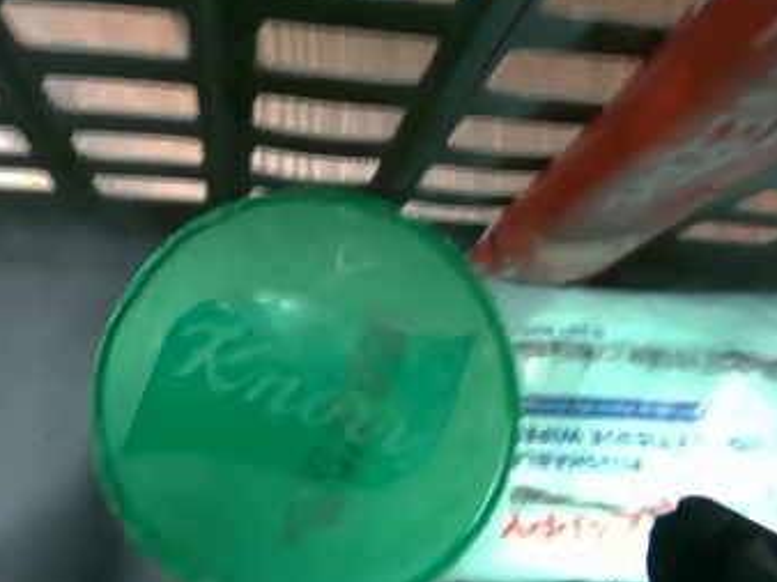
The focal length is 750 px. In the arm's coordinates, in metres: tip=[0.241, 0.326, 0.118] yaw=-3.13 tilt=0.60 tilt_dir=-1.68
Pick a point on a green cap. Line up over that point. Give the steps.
Green cap: pixel (304, 383)
Spot straight below the gripper: (295, 518)
Error right in the picture ≈ 0.001 m
Error up in the picture ≈ 0.020 m
Picture right, in the arm's axes = (cos(yaw), sin(yaw)) = (cos(-3.13), sin(-3.13)) = (-1.000, -0.012)
Picture up, in the arm's axes = (-sin(yaw), cos(yaw)) = (0.012, -1.000)
Move = error right × picture right + error up × picture up = 0.001 × (-1.000, -0.012) + 0.020 × (0.012, -1.000) = (-0.001, -0.020) m
Goal = tip + move = (0.241, 0.326) + (-0.001, -0.020) = (0.240, 0.306) m
Length of the move = √((-0.001)² + (-0.020)²) = 0.02002 m
Lined up before the move (within 0.02 m)? 0.02002 ≥ 0.02, so no
